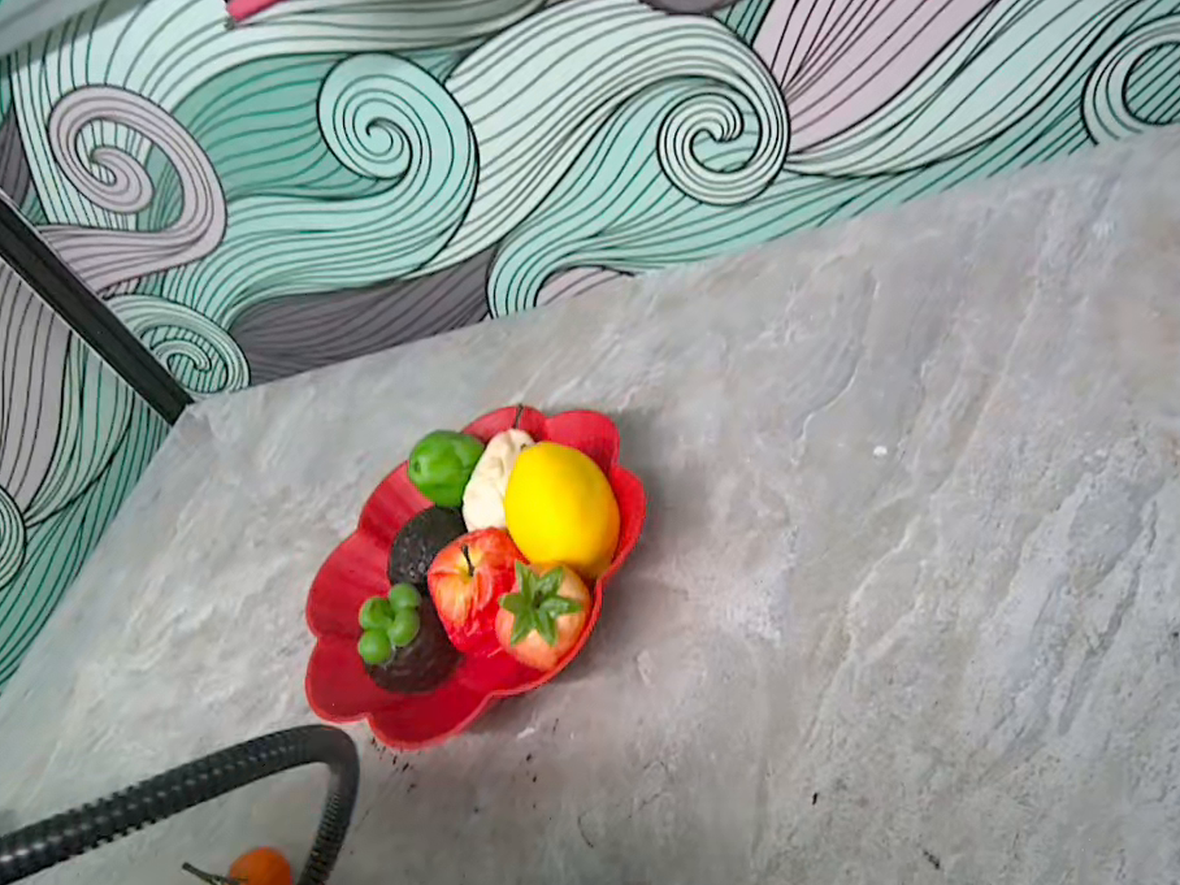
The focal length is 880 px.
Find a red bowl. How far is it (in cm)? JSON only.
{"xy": [412, 716], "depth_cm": 53.1}
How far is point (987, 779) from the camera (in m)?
0.40
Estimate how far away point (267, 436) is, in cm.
90.9
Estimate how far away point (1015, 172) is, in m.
0.68
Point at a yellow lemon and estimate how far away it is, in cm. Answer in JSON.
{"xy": [559, 500], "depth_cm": 53.8}
